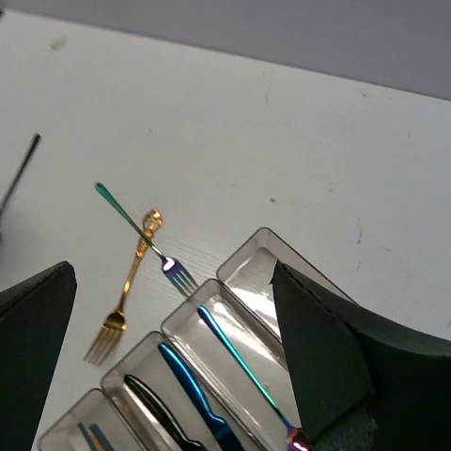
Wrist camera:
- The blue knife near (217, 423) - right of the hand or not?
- yes
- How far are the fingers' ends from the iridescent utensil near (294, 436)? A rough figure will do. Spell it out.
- three hundred thirteen millimetres
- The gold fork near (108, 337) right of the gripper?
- no
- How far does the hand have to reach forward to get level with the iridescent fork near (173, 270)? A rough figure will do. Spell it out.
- one hundred sixty-eight millimetres
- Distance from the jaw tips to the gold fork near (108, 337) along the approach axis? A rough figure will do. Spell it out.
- ninety-four millimetres
